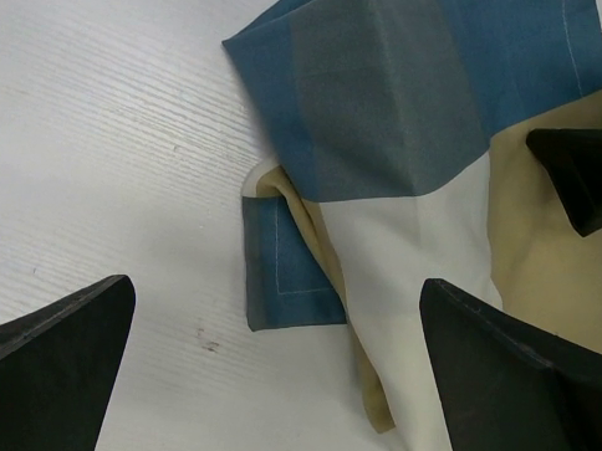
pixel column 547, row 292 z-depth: 35.0 cm
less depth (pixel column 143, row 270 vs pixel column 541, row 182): pixel column 143, row 270
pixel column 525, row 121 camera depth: 32.9 cm
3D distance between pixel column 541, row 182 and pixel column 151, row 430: 30.3 cm
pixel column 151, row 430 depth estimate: 28.7 cm
